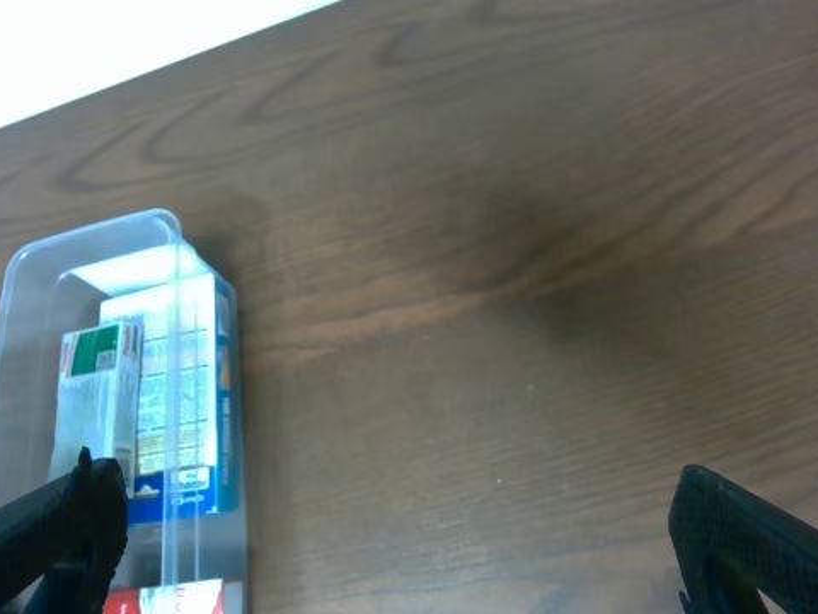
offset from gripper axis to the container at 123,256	7.7 inches left, 2.4 inches down
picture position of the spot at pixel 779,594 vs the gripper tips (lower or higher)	lower
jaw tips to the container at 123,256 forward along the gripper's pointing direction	11.7 inches
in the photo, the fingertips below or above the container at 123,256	below
